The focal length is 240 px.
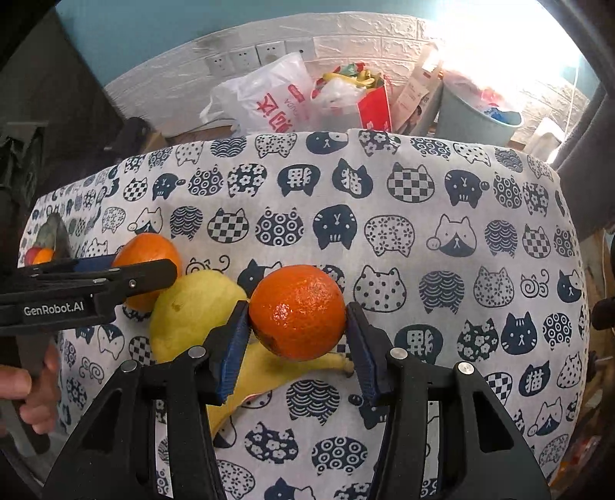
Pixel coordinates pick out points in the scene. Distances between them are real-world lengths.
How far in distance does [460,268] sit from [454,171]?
8.4cm

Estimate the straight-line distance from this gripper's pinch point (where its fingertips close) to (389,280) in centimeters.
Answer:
8.3

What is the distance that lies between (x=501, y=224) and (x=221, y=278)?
9.52 inches

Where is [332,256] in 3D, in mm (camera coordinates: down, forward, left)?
(6, 183, -27)

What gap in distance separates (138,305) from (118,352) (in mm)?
84

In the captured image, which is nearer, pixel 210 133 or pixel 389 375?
pixel 389 375

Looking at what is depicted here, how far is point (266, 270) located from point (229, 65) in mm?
722

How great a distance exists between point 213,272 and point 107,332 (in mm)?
160

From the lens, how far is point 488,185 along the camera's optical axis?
15.9 centimetres

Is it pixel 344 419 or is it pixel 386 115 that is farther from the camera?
pixel 386 115

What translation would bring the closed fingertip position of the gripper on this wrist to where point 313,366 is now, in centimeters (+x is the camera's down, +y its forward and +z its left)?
(4.2, 1.6, -1.0)

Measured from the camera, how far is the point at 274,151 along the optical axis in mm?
216

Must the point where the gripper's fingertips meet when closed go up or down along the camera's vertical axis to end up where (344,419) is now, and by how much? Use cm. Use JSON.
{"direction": "down", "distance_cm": 8.5}

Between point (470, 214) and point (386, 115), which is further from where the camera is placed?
point (386, 115)

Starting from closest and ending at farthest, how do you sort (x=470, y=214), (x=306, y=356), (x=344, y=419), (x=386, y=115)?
(x=306, y=356), (x=344, y=419), (x=470, y=214), (x=386, y=115)

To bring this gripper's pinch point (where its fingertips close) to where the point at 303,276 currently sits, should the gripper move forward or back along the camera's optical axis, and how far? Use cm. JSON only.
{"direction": "back", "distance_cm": 1.8}

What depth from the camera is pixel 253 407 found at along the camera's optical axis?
0.150 meters

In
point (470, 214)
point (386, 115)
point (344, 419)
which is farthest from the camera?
point (386, 115)

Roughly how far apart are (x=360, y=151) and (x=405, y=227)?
0.078 metres

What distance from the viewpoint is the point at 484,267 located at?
0.510 feet

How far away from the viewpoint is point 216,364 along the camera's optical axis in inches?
2.81

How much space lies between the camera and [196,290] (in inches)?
5.38

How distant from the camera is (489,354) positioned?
5.07 inches

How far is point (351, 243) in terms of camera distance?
18.2cm

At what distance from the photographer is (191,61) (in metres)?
0.531

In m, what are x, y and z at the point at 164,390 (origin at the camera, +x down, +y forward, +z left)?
(0.049, 0.061, 0.046)

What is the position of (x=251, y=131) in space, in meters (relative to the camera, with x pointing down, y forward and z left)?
(-0.319, 0.582, 0.125)
